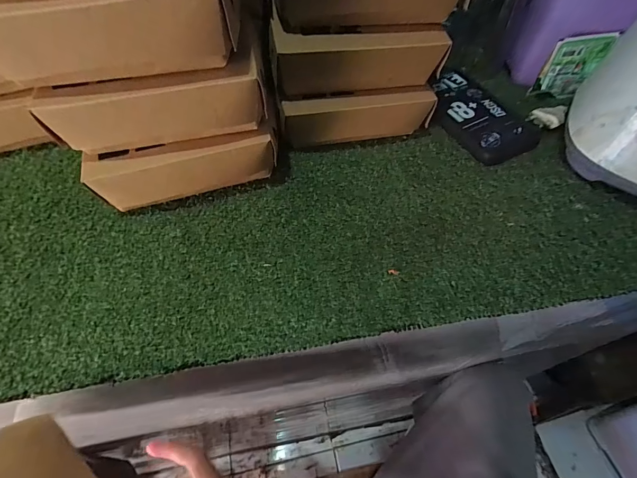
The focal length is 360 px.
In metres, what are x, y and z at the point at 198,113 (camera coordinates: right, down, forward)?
(-0.083, -0.086, 0.248)

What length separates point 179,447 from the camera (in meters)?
0.309

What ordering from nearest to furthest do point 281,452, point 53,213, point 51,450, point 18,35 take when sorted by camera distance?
1. point 18,35
2. point 51,450
3. point 53,213
4. point 281,452

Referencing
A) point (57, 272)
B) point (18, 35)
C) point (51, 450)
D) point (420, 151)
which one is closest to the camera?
point (18, 35)

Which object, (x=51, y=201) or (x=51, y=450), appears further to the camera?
(x=51, y=201)

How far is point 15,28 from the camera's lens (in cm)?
18.1

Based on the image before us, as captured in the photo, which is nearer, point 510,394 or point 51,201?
point 51,201

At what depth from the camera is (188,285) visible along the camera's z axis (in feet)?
0.892

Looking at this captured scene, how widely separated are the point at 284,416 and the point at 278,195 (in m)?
0.992

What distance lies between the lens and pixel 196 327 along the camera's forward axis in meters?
0.254

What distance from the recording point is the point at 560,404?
122.3 centimetres

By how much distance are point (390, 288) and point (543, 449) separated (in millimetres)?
1223

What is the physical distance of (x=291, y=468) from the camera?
1060mm

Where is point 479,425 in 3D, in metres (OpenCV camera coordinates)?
(0.201, 0.234, 0.450)

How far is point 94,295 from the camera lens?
265 mm

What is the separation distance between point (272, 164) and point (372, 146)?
114 millimetres

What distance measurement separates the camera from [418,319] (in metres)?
0.266

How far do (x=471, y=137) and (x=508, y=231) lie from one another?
0.113 meters

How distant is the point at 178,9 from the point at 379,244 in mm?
209

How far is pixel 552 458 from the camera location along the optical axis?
111.9cm

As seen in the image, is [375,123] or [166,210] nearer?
[166,210]

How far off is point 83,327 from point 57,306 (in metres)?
0.029

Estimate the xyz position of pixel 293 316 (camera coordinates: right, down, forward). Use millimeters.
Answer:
(-18, 57, 261)
